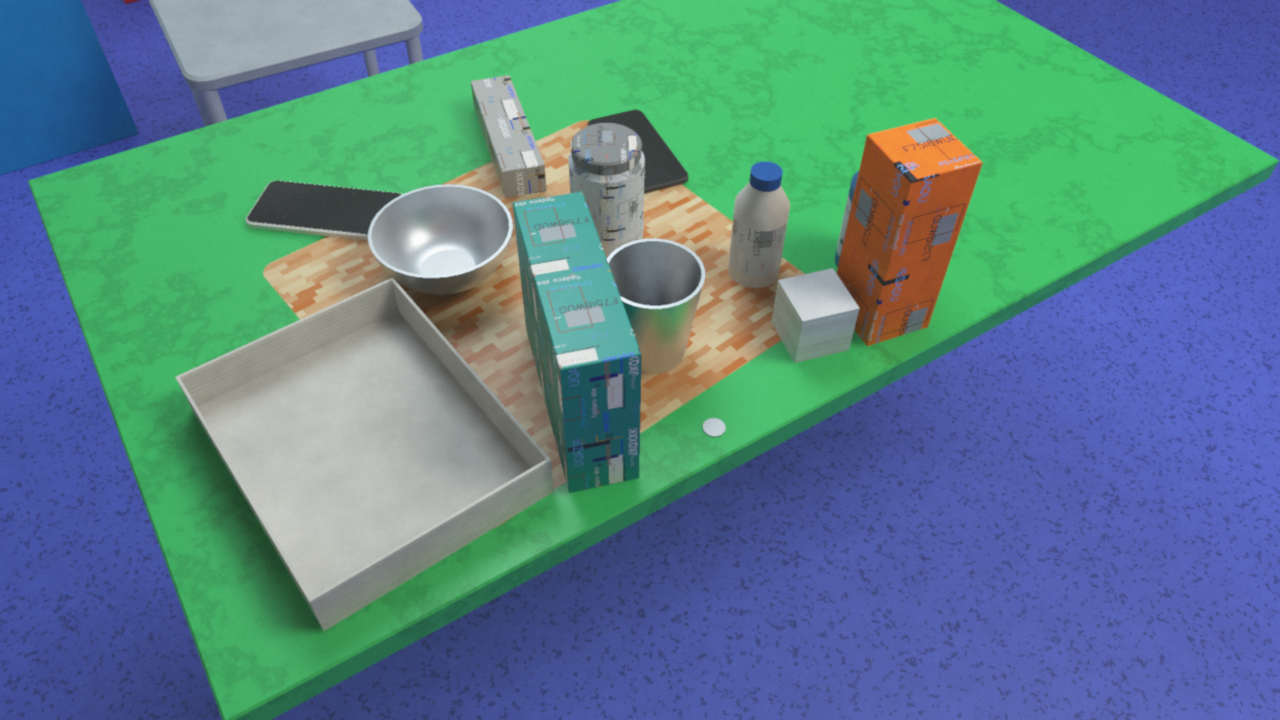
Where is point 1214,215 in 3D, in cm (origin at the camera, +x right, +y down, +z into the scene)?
(129.7, -32.6, 219.5)

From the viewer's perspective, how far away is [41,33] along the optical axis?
209.5 centimetres

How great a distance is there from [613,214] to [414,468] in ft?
1.03

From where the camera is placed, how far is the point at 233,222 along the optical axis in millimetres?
1043

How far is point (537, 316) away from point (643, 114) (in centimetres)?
46.9

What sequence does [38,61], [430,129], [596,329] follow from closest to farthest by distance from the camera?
1. [596,329]
2. [430,129]
3. [38,61]

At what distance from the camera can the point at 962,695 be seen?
4.716 ft

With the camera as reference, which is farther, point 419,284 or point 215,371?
point 419,284

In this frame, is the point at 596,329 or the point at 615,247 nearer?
the point at 596,329

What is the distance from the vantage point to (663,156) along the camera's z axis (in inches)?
44.00

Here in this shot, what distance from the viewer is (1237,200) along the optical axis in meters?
2.23

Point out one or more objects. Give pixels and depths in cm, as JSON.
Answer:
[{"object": "box", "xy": [508, 137], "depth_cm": 109.0}, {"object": "cup", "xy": [658, 285], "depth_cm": 91.0}]

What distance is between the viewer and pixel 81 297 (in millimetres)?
964

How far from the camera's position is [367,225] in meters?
1.03

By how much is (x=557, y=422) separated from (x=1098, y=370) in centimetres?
143.9

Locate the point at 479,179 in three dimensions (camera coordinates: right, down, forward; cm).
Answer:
(-18.1, -20.4, 109.8)

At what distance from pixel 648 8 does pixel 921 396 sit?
892 millimetres

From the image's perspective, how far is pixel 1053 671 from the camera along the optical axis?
146.4cm
